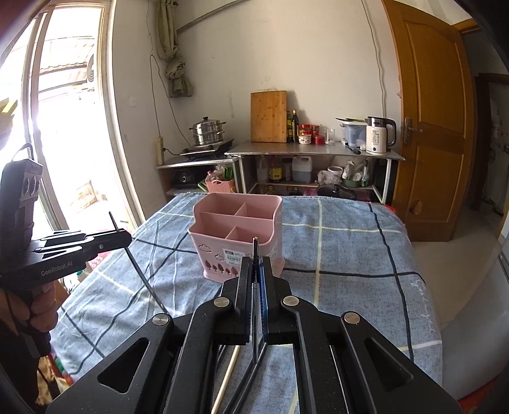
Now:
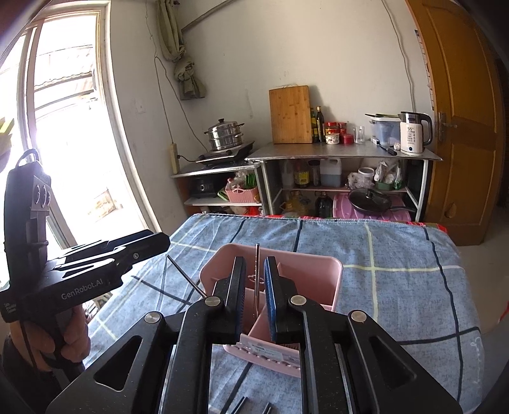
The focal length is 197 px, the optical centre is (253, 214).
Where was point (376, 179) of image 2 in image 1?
[344, 177]
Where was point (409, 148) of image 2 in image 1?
[373, 148]
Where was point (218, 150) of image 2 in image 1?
[201, 145]
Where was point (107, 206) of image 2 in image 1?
[88, 198]
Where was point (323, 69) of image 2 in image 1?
[302, 77]
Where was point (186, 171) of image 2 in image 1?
[170, 162]
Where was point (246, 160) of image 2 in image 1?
[225, 154]
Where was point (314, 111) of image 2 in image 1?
[290, 114]
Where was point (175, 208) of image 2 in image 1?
[157, 198]
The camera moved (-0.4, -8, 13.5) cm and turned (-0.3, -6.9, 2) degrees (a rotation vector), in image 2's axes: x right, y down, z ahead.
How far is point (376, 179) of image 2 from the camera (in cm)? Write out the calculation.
Same point in image 1: (344, 177)
Lens distortion: too large to triangulate
Depth by eye ≈ 116.8 cm
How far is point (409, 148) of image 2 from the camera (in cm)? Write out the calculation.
Same point in image 1: (373, 148)
Lens distortion: too large to triangulate
Depth by eye ≈ 75.7 cm
